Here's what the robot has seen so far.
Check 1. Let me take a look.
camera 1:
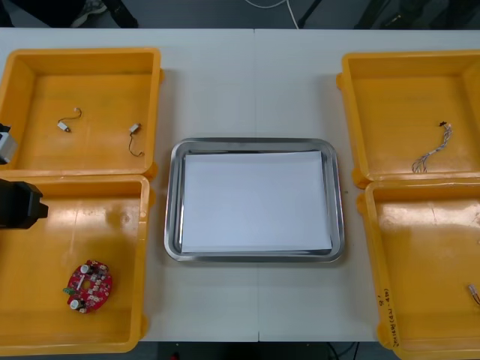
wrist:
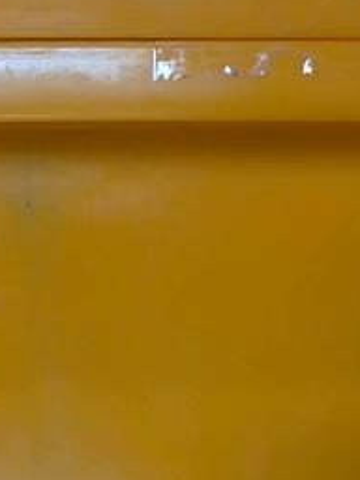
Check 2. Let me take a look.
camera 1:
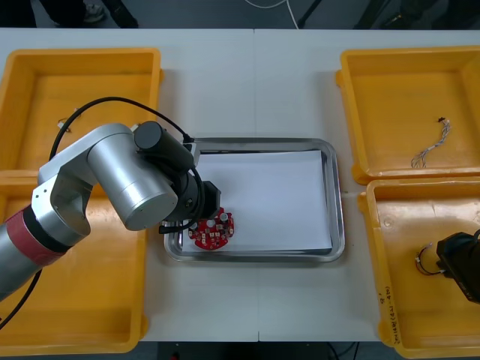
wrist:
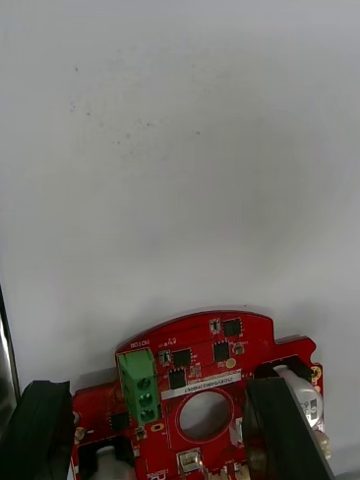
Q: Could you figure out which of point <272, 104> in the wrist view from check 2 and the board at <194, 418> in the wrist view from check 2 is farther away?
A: The board at <194, 418> in the wrist view from check 2.
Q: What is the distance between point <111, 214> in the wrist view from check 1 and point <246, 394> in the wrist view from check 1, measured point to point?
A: 6.8 centimeters.
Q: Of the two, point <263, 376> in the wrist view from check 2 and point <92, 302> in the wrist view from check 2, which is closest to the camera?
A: Point <92, 302> in the wrist view from check 2.
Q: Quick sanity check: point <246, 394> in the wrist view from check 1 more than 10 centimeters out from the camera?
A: Yep.
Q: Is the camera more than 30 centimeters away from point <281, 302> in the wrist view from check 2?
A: Nope.
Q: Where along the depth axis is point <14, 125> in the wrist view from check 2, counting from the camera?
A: 9.3 centimeters.
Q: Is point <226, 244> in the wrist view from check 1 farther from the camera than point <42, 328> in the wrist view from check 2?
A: Yep.
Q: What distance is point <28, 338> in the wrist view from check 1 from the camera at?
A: 22.9 centimeters.
